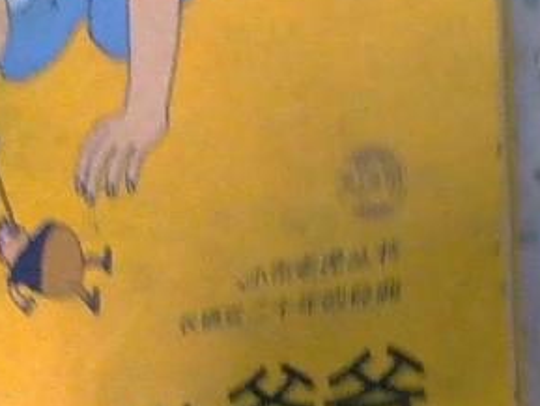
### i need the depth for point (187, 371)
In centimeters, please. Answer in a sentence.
As far as I can tell, point (187, 371) is 11.0 centimeters from the camera.

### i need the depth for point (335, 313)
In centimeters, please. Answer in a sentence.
As far as I can tell, point (335, 313) is 10.1 centimeters from the camera.

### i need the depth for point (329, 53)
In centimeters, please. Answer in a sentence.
As far as I can tell, point (329, 53) is 10.2 centimeters from the camera.

